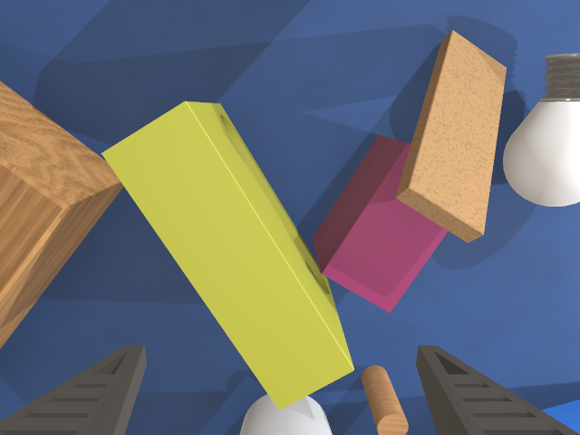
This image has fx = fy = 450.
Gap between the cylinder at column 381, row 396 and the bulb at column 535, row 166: 15.4 cm
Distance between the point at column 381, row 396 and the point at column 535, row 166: 17.3 cm
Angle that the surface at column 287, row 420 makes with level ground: 85°
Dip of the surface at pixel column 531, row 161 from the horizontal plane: 56°
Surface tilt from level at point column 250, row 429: 84°
